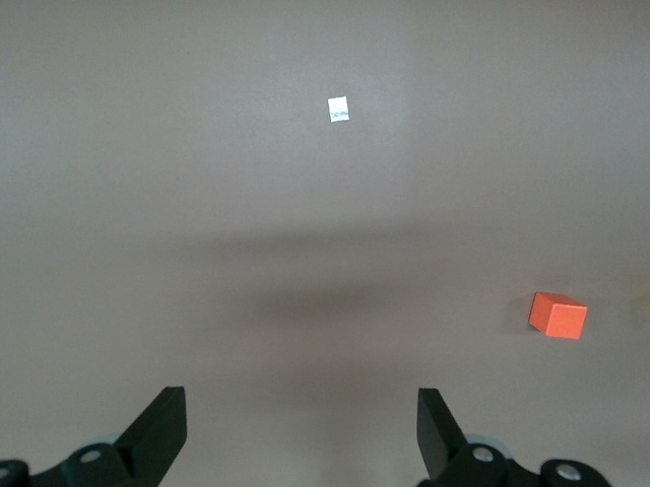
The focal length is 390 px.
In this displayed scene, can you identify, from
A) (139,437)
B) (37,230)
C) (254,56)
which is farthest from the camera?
(37,230)

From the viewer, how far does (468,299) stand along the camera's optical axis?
1.919 ft

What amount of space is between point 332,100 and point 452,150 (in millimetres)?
176

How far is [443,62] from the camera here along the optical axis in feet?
1.67

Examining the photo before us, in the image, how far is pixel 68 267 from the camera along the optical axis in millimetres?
560

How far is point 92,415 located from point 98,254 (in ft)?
0.87

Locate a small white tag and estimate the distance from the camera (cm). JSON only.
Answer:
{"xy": [339, 109], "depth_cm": 52.0}

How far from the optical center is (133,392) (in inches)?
23.89

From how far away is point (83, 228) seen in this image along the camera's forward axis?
21.56 inches

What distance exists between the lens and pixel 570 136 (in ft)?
1.75

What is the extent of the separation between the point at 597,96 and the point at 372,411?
556mm

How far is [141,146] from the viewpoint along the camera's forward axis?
1.720 ft

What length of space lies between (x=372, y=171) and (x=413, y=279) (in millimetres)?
168

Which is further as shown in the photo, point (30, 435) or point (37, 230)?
point (30, 435)

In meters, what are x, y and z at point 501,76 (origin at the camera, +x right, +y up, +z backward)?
(0.228, 0.226, -0.515)

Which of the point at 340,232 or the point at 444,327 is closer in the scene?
the point at 340,232

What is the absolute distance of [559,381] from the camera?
62.0 centimetres

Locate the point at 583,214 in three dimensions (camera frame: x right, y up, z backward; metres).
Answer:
(0.366, 0.048, -0.559)
